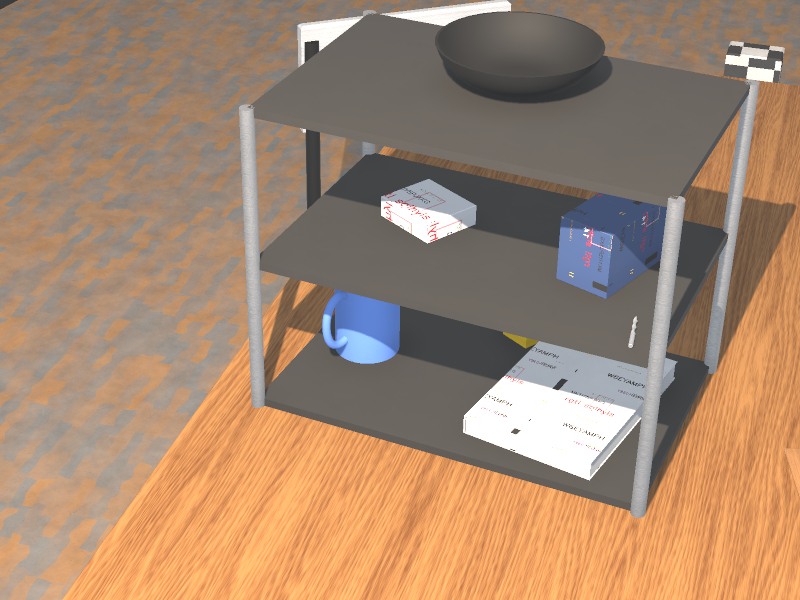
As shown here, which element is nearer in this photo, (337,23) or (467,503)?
(467,503)

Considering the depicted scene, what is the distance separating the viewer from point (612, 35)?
506.0 centimetres

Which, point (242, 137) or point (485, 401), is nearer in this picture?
point (242, 137)

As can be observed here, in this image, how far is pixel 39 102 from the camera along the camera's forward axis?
4552 mm

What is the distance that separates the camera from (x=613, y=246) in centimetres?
163.8

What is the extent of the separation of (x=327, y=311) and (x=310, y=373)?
87mm

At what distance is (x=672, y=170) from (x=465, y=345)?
482 millimetres

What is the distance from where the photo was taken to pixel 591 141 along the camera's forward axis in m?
1.574

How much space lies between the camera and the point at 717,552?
162.1 cm

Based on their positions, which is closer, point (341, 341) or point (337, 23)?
point (341, 341)

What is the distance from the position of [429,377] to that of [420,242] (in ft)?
0.614

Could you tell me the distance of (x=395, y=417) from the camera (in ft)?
5.894

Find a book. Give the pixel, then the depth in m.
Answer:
(563,407), 1.777 m

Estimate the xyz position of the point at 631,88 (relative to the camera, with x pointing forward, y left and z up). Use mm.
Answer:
(1687, -252, 230)

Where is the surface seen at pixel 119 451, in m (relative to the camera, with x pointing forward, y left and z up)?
(3.139, 0.568, -0.307)

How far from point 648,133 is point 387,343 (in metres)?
0.457

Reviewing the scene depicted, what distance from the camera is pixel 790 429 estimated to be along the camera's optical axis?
5.926 ft

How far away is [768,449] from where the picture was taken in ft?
5.816
